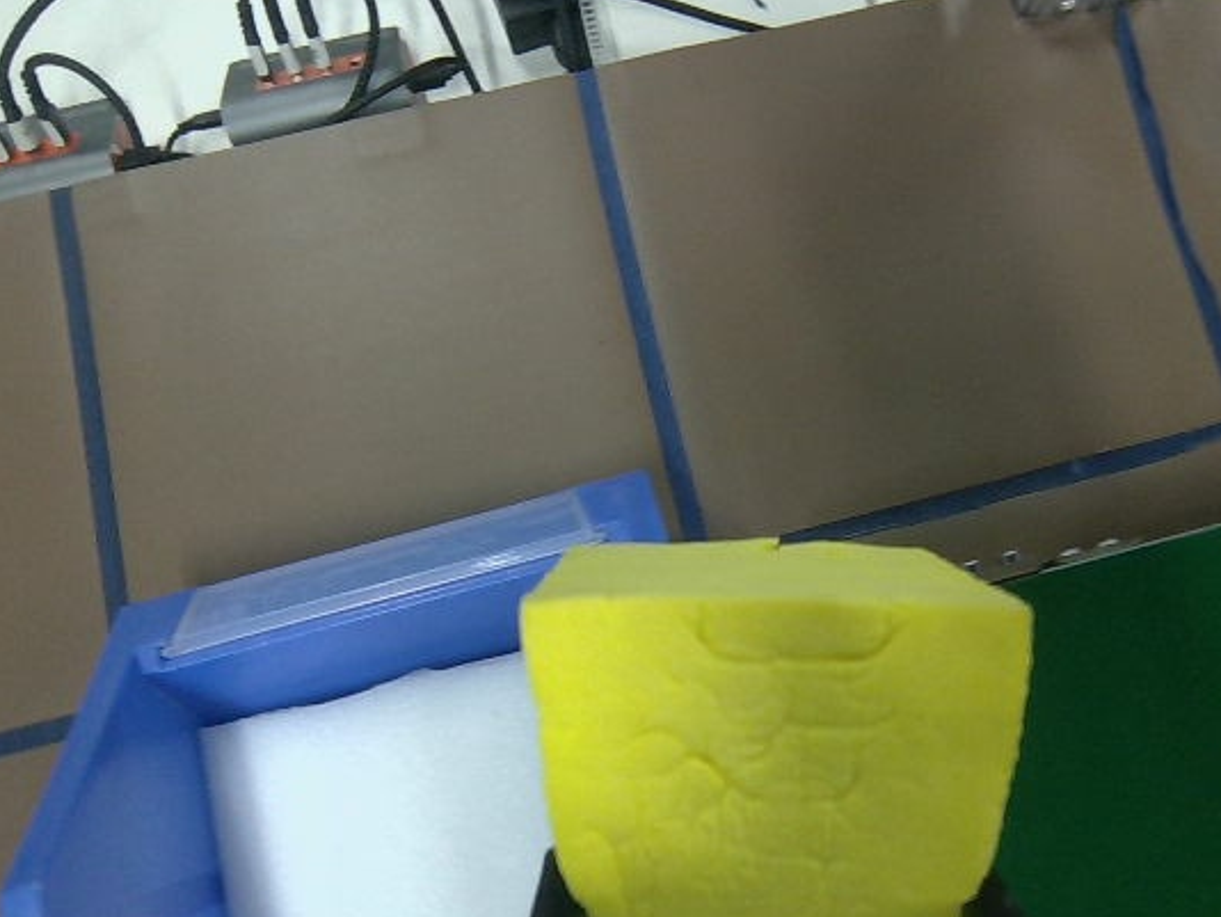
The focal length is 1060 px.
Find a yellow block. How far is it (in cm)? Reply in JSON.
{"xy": [780, 728], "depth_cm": 11.6}
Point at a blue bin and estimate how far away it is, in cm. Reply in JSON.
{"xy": [186, 666], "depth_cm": 34.7}
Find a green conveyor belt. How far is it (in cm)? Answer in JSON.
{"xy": [1208, 810], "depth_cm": 34.6}
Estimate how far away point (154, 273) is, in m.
0.420
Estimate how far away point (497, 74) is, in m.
0.481
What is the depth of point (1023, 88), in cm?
45.2
